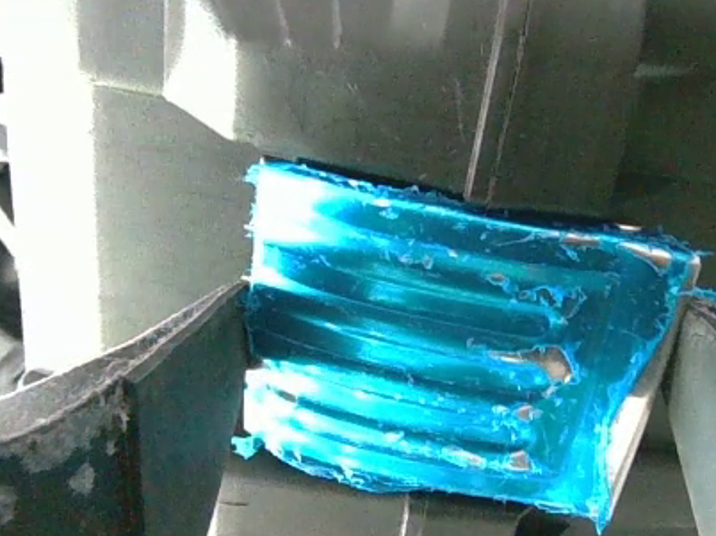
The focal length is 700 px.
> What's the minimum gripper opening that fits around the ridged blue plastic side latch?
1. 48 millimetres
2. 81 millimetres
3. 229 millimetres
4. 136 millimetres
2
